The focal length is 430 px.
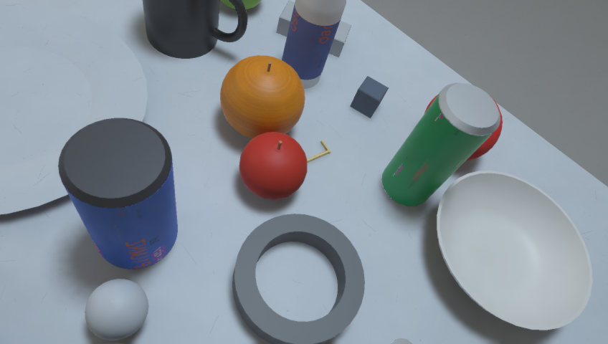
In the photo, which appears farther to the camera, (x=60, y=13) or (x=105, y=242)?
(x=60, y=13)

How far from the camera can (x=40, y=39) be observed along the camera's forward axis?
1.452ft

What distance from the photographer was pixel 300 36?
43.5 cm

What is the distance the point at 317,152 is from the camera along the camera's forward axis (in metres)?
0.45

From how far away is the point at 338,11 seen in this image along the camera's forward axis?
41.1 cm

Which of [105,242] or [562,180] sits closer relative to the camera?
[105,242]

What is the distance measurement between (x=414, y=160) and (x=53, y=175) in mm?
313

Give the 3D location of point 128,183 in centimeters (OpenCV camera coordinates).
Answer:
(-10.6, 0.7, 26.0)

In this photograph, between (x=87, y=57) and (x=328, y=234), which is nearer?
(x=328, y=234)

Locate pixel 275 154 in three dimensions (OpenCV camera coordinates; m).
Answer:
(-0.024, -0.015, 0.371)

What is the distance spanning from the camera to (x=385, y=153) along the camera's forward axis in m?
0.47

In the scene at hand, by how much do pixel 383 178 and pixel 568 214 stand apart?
0.22 metres

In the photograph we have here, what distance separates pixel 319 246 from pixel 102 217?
191 mm

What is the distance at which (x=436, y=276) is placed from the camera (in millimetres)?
408

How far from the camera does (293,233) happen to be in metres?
0.38

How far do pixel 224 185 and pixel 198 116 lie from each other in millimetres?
84

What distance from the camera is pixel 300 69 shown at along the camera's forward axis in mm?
470
